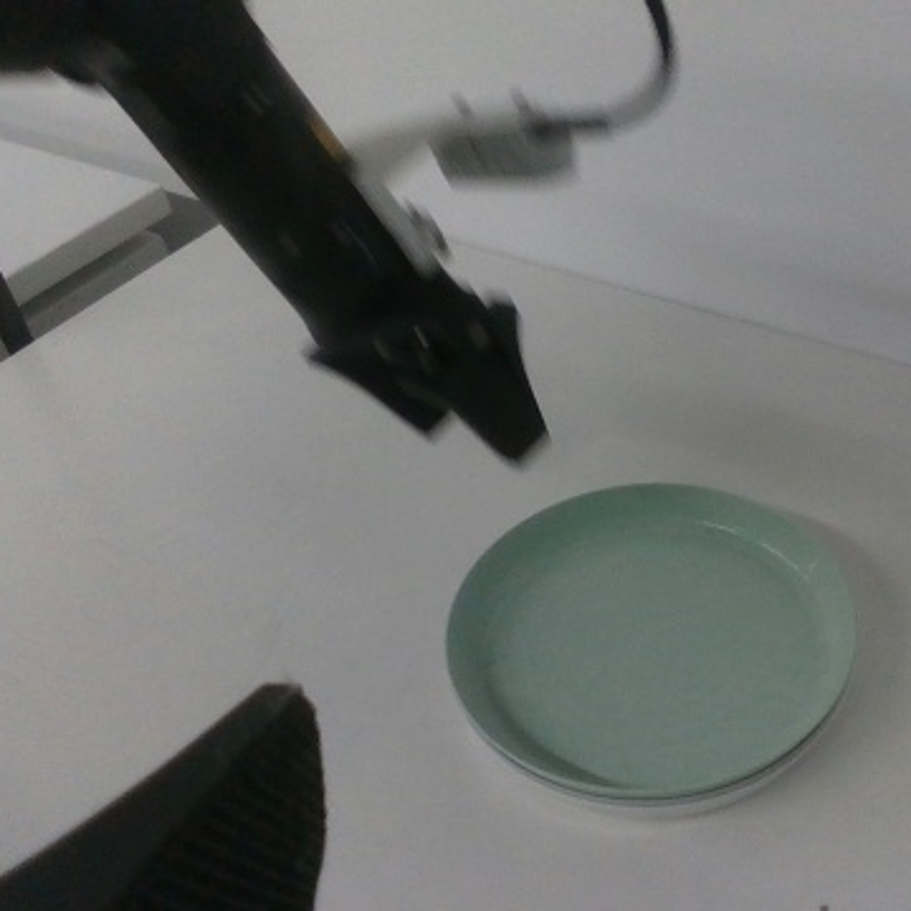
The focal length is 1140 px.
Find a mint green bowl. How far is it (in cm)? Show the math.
Location: (649, 641)
Opposite edges: (449, 644), (854, 644)
Size in pixels = 854 - 449 = 405 px
Actual size ≈ 18.6 cm
Depth = focal length · actual size / size in pixels = 1140 · 18.6 / 405 = 52.4 cm
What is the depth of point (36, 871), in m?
0.08
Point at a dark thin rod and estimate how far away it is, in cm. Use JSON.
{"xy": [3, 302], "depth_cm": 79.3}
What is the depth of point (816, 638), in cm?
53.1
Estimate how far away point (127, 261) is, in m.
0.98
